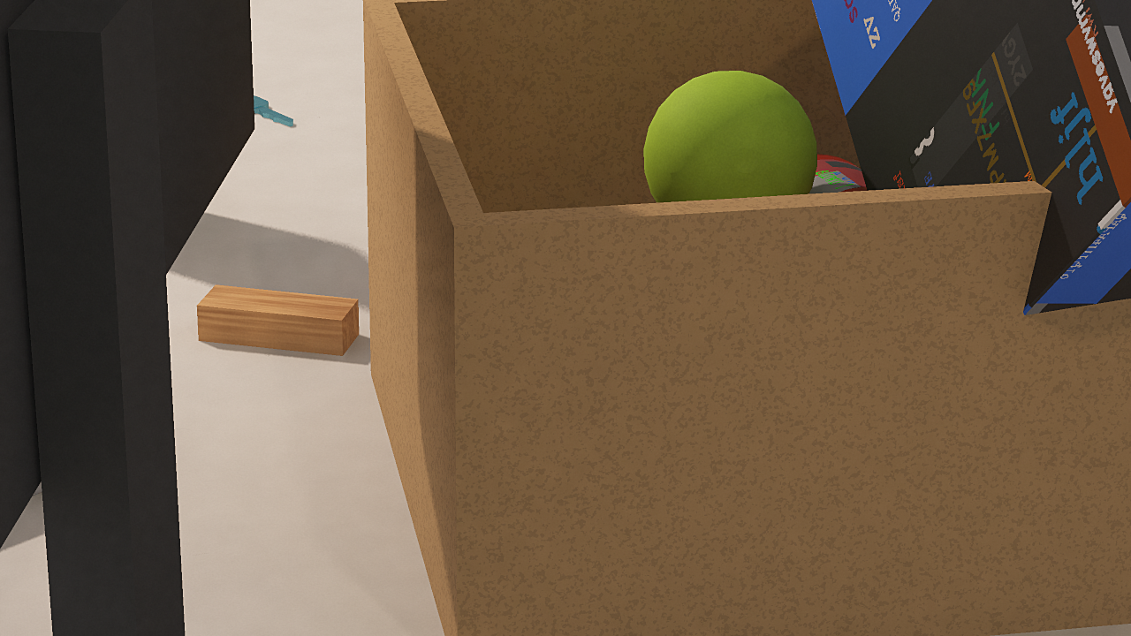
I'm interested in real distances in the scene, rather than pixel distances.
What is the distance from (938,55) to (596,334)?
177 millimetres

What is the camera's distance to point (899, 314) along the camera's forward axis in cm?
95.0

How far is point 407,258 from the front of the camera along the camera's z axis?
1044 millimetres

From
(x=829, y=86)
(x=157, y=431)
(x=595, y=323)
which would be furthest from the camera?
(x=829, y=86)

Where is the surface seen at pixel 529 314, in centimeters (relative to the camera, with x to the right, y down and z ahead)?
(-1.2, -0.1, 92.6)

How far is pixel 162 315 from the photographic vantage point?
81.9 centimetres

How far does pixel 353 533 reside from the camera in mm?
1077

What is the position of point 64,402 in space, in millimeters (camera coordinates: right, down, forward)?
(-139, 23, 780)

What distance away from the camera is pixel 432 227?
0.964 metres

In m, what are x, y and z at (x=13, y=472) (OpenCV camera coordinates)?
(-0.151, 0.042, 0.768)

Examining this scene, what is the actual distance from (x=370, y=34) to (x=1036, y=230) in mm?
307

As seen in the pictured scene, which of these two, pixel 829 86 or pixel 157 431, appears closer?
pixel 157 431

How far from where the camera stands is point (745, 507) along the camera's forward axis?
0.969 meters

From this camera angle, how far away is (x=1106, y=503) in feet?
3.265

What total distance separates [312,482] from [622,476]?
0.657 feet

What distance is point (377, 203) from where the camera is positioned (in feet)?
3.733

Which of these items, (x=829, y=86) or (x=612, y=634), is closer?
(x=612, y=634)

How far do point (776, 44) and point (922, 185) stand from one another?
0.170 meters

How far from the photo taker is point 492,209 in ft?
3.865

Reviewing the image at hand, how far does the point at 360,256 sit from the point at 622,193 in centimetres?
19.3

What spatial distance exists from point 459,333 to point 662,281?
70mm

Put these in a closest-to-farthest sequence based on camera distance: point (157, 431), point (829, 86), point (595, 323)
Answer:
point (157, 431)
point (595, 323)
point (829, 86)
